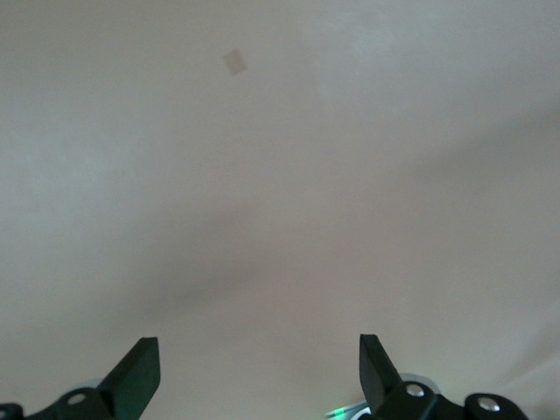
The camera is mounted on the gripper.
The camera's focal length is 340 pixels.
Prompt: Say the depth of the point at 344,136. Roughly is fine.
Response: 51 centimeters

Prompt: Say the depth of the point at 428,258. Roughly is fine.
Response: 57 centimeters

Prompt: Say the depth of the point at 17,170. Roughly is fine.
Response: 50 centimeters

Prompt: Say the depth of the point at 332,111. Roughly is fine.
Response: 50 centimeters

